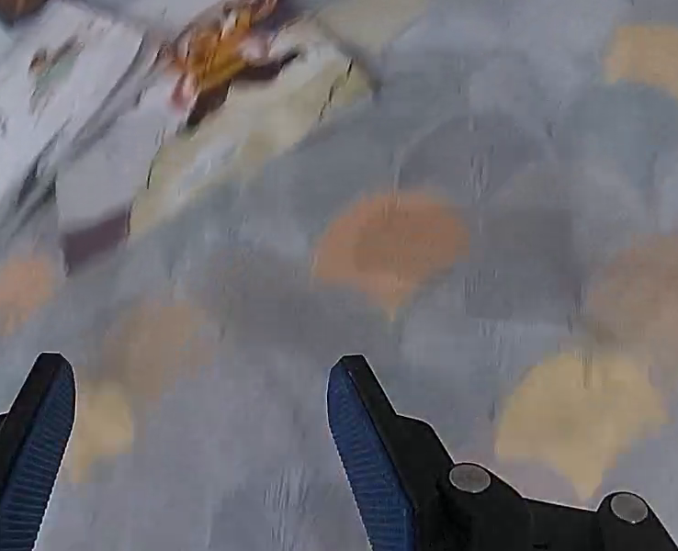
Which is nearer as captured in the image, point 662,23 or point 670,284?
point 670,284

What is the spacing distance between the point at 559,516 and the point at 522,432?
0.318 ft

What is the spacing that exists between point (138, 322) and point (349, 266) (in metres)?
0.10

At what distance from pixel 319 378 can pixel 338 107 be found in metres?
0.12

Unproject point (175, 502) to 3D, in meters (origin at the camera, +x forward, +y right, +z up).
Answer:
(0.195, -0.057, -0.086)

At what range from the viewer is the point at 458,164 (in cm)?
21.6

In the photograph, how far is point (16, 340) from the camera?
25.4 centimetres

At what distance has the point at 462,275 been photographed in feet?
0.65

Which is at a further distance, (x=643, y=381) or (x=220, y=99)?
(x=220, y=99)

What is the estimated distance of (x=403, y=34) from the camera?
0.26m

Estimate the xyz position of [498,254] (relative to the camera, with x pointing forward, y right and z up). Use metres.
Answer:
(0.197, 0.057, 0.006)

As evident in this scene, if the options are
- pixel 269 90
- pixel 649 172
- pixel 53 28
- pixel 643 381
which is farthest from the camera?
pixel 53 28

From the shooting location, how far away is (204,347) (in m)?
0.22

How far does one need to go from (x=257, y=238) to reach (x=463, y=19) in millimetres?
143

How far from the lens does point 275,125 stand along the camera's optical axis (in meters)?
0.25

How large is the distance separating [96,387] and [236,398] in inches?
2.73

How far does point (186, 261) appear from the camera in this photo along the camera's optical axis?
23.9 cm

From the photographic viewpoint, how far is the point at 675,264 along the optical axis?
0.17m

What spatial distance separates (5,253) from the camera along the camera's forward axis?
0.28 m

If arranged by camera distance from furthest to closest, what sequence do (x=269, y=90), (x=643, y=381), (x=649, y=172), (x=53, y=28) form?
(x=53, y=28)
(x=269, y=90)
(x=649, y=172)
(x=643, y=381)

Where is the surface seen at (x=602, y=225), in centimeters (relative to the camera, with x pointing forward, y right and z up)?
(18.7, 9.5, 1.5)

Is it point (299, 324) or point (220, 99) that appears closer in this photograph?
point (299, 324)
